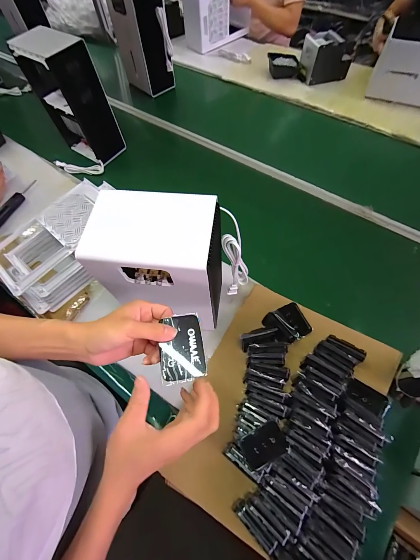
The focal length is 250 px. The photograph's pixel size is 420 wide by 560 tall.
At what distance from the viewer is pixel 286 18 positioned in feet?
4.54

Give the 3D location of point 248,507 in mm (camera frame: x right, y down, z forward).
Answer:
(69, 408, 454)

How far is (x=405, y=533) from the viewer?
21.42 inches

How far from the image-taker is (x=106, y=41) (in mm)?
1499

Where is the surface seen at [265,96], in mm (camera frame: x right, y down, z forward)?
(271, -892, 1232)

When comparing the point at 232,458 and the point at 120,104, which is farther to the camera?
the point at 120,104

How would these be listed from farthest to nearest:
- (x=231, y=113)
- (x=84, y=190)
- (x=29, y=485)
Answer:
1. (x=231, y=113)
2. (x=84, y=190)
3. (x=29, y=485)

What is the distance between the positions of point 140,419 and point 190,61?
1650 millimetres

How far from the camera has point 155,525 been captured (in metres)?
1.28

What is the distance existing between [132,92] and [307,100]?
3.078 feet

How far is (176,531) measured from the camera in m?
1.23

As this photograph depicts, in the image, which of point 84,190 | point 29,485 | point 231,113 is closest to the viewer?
point 29,485

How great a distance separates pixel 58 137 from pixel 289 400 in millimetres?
1745

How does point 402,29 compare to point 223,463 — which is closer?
point 223,463

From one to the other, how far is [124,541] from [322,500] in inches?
52.86

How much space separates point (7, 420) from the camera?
0.727 ft

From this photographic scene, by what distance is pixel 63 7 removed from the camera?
1509 millimetres

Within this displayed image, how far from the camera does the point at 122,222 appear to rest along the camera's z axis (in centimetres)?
41.0

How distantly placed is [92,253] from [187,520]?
149.9 cm

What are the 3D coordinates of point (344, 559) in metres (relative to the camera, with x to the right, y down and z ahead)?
(0.219, 0.455, 0.412)

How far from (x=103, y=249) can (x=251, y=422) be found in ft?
1.44

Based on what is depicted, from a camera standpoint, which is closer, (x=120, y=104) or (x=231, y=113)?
(x=120, y=104)

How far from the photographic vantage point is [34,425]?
24.0 cm
